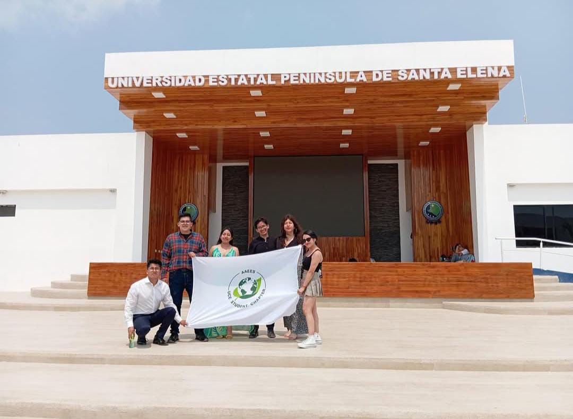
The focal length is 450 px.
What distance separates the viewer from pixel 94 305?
7.52 metres

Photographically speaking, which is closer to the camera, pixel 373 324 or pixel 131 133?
pixel 373 324

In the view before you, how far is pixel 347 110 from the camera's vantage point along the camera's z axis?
31.3 feet

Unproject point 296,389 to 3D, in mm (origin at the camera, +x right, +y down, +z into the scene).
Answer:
(67, 1231, 3096)

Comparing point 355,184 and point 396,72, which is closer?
point 396,72

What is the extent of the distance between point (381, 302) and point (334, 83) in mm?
4115

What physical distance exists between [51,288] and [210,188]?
17.0ft

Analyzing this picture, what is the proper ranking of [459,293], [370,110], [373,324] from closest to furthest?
[373,324] → [459,293] → [370,110]

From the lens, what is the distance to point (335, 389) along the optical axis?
310cm

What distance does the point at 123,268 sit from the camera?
27.3ft

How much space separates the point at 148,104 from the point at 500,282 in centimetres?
760

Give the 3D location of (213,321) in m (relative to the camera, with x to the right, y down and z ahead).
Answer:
(-0.75, 1.14, 4.60)

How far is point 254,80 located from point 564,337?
6.50 meters

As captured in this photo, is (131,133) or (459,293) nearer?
(459,293)

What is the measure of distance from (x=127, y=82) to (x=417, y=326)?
6.88 metres

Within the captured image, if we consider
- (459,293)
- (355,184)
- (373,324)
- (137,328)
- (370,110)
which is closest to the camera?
(137,328)

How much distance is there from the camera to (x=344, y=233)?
12.2 m

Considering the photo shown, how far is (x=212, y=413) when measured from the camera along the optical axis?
8.75 ft

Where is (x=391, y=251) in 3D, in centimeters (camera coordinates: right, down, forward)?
(297, 118, 1281)

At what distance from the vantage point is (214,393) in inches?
117

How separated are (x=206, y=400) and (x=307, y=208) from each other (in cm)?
969

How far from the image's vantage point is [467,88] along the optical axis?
875cm

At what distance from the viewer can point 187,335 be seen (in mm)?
4988
